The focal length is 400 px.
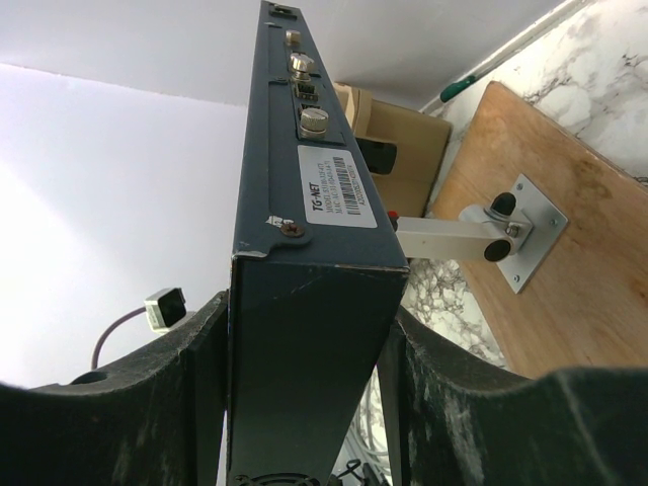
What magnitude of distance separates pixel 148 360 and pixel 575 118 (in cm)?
46.4

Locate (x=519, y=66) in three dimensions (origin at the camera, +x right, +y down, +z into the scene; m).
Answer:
(0.252, -0.234, 0.513)

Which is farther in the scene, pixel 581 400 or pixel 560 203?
pixel 560 203

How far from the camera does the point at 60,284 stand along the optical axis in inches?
35.05

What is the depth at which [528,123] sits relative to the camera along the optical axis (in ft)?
1.518

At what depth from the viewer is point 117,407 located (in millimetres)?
61

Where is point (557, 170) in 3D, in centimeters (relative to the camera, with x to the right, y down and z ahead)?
(23.8, -7.8, 40.6)

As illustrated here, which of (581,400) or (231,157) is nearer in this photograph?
(581,400)

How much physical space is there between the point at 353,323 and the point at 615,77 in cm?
41.0

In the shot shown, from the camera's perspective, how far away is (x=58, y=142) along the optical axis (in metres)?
0.876

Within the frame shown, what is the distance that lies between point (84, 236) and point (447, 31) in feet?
2.778

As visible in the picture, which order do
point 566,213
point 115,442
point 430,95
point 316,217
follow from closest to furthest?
point 115,442, point 316,217, point 566,213, point 430,95

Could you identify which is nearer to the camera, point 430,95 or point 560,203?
point 560,203

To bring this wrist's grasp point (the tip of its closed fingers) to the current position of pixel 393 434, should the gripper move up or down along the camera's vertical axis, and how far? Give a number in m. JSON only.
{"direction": "down", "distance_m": 0.037}

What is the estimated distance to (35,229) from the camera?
87.3 centimetres

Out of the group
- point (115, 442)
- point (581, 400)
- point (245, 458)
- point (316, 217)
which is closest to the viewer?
point (581, 400)

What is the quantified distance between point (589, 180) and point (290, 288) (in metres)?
0.376

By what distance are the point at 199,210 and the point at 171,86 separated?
28.5 cm

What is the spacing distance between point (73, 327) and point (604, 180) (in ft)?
3.369

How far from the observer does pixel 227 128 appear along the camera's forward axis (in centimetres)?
96.2

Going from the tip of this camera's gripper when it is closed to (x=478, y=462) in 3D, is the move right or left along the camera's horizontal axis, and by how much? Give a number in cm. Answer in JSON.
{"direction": "right", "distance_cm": 2.8}

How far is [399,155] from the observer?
2.199 feet

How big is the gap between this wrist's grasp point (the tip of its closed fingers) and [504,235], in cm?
30.8

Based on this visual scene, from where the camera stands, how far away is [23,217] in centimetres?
86.7

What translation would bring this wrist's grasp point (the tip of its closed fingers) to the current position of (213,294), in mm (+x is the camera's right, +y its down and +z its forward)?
(-271, 98, 813)

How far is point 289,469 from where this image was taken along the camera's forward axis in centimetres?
15.4

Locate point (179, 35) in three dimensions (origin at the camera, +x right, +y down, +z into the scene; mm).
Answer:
(-251, -358, 669)
